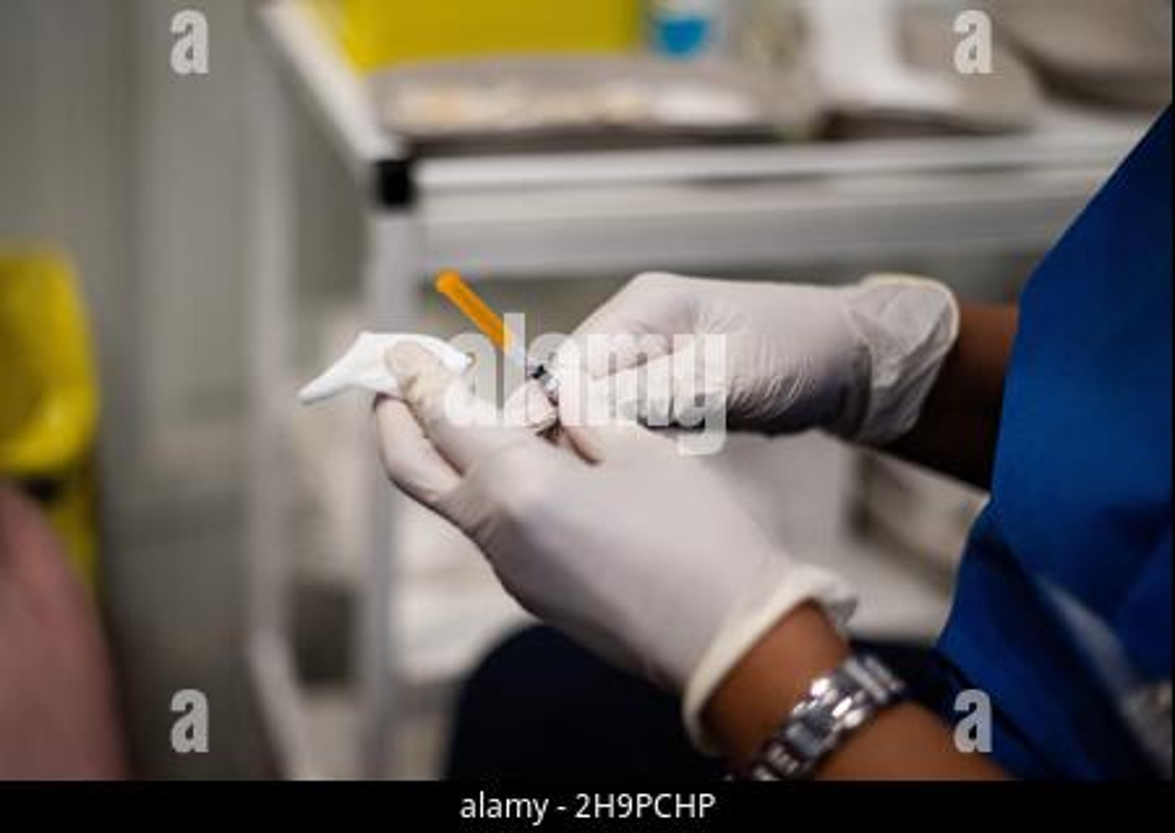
How far is the needle from where the picture was taken?
[1] 249 mm
[2] 2287 mm
[3] 522 mm
[4] 1092 mm
Answer:
4
For my lab report, what is the width of the needle (mm)? Roughly is fine.
Answer:
9 mm
Length of the wristwatch?
[1] 127 mm
[2] 44 mm
[3] 89 mm
[4] 63 mm
Answer:
4
Before I do anything, I need to know how wide the wristwatch is. (Unit: mm) Roughly is fine.
Answer:
20 mm
Length of the needle?
[1] 69 mm
[2] 137 mm
[3] 35 mm
Answer:
1
